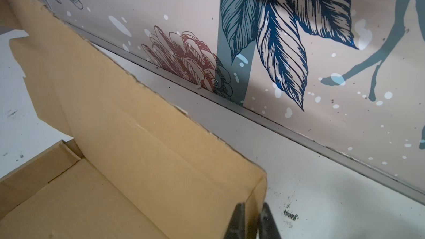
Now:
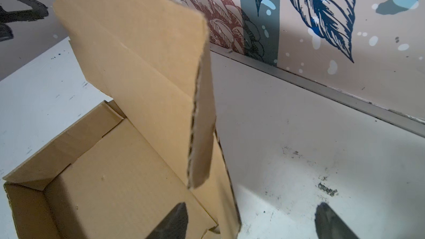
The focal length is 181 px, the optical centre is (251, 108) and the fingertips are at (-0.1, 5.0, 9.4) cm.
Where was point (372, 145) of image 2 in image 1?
[318, 175]
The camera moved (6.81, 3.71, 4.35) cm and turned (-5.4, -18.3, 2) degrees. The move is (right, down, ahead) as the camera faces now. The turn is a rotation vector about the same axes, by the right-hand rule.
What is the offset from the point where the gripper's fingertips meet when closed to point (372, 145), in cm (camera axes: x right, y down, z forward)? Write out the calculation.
Same point in image 1: (318, 175)
Lens distortion: small
Without the rotation = (318, 175) rotated by (5.4, 18.3, -2) degrees = (394, 163)
Disparity in x = 394 - 372 = 22 px
Pixels from centre = 394 - 251 = 143 px
Depth = (focal length × move right - pixels from centre × move ahead) / disparity = (181 × 6.81 - 143 × 4.35) / 22 = (1232.61 - 622.05) / 22 = 610.56 / 22 = 27.8 cm
Right of the camera ≈ 18.6 cm
Down from the camera ≈ 5.3 cm
From the fingertips = (right, down, depth) - fingertips = (18.6, 5.3, 27.8) - (-0.1, 5.0, 9.4) = (18.7, 0.3, 18.4) cm
Would closing now pinch that exact spot? no
